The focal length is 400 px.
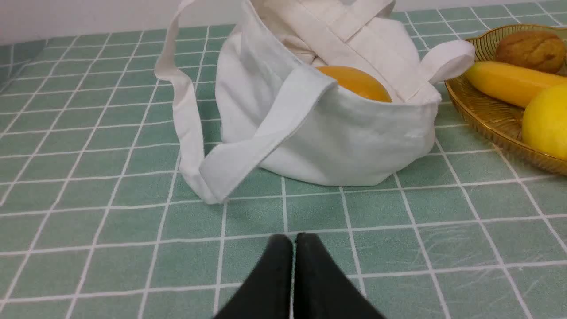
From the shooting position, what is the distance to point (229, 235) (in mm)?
292

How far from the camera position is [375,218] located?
0.298m

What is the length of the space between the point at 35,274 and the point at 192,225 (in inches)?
4.28

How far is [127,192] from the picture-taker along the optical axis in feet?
1.083

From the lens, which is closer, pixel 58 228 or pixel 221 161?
pixel 221 161

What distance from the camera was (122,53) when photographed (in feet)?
1.718

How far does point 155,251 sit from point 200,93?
0.219 meters

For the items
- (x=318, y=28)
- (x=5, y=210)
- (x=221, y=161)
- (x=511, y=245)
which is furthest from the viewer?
(x=318, y=28)

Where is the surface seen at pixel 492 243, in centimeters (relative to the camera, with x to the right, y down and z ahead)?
(14.3, 5.5, 27.8)

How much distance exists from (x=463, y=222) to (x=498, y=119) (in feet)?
0.474

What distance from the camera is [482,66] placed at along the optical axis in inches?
15.55

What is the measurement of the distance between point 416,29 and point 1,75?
20.64 inches

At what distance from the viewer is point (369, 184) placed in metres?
0.317

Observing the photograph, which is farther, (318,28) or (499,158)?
(318,28)

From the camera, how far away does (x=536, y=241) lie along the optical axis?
278 millimetres

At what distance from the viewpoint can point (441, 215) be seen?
0.298 meters

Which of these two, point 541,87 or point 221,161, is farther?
point 541,87

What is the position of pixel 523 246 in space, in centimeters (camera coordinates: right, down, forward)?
(16.3, 5.6, 27.5)

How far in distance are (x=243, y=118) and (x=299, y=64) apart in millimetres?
117

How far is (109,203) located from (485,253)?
282mm

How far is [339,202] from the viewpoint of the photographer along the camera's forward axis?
0.311 metres

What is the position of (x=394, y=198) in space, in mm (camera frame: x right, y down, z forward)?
(85, 26, 312)

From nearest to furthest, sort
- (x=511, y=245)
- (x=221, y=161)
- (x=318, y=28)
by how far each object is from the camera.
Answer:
1. (x=221, y=161)
2. (x=511, y=245)
3. (x=318, y=28)
